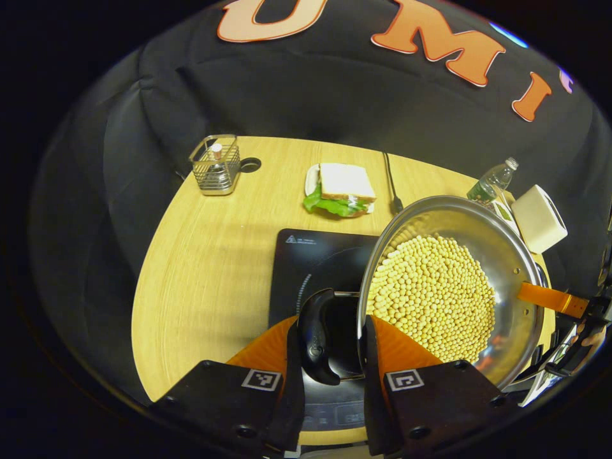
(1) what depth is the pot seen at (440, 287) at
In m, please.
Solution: 0.163 metres.
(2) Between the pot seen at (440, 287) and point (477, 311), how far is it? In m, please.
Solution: 0.072 metres.
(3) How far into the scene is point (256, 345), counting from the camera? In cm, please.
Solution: 9.3 centimetres.
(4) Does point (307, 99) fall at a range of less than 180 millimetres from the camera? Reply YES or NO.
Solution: NO.
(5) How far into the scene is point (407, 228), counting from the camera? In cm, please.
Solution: 17.7 centimetres.
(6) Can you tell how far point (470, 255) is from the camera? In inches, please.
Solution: 7.4 inches.
